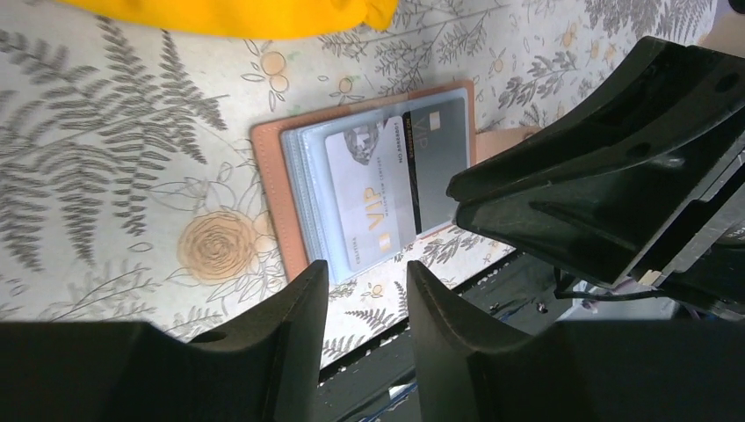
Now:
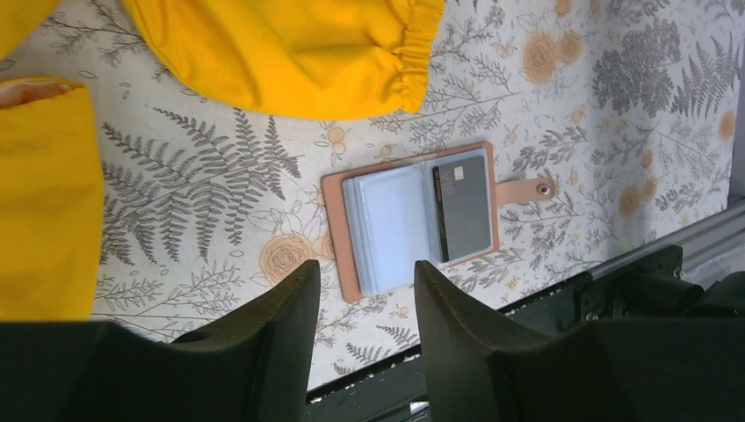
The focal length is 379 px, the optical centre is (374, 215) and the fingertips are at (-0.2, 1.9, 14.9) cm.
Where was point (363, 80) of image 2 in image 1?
out of view
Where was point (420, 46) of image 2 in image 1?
out of view
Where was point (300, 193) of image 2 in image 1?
[227, 153]
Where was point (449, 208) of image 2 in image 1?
[422, 168]
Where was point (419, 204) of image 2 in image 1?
[386, 163]
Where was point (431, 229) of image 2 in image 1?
[401, 195]
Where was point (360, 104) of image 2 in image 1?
[308, 12]
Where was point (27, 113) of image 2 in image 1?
out of view
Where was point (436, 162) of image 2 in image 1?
[407, 105]
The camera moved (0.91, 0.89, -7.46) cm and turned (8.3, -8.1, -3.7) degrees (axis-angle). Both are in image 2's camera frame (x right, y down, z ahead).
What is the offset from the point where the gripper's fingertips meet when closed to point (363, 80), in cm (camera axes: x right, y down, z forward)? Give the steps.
Match in image 1: out of view, so can't triangulate
Estimated depth ≈ 25.4 cm
Right of the camera = (x − centre x) × depth ÷ focal length = (363 − 374) × 25.4 ÷ 379 = -0.7 cm
Down from the camera = (y − centre y) × depth ÷ focal length = (80 − 215) × 25.4 ÷ 379 = -9.0 cm
Offset = (right, down, depth) − fingertips = (-0.7, -9.0, 25.4) − (-0.2, 1.9, 14.9) = (-0.5, -10.9, 10.5) cm
Between the fingers? no
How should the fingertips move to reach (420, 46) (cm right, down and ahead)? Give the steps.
Match in image 1: out of view, so can't triangulate
Estimated depth ≈ 27.2 cm
Right of the camera = (x − centre x) × depth ÷ focal length = (420 − 374) × 27.2 ÷ 379 = 3.3 cm
Down from the camera = (y − centre y) × depth ÷ focal length = (46 − 215) × 27.2 ÷ 379 = -12.1 cm
Offset = (right, down, depth) − fingertips = (3.3, -12.1, 27.2) − (-0.2, 1.9, 14.9) = (3.5, -14.0, 12.3) cm
Between the fingers? no
